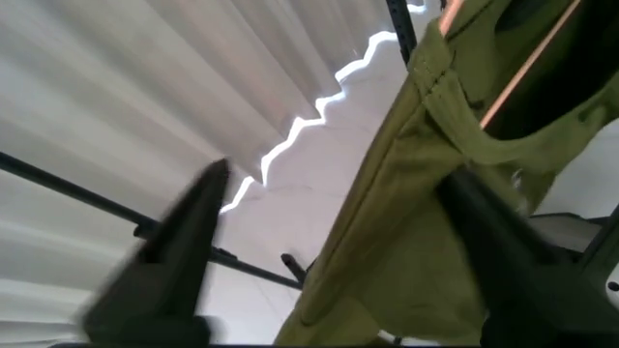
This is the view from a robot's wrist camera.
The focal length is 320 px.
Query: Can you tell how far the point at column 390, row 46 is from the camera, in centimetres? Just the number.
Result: 157
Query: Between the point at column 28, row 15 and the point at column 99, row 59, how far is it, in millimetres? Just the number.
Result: 174
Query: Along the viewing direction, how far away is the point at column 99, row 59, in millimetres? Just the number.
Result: 941
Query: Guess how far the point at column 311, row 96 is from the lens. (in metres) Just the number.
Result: 1.50
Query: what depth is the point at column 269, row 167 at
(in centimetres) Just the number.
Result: 155
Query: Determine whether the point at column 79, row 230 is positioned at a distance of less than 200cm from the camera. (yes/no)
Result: Yes
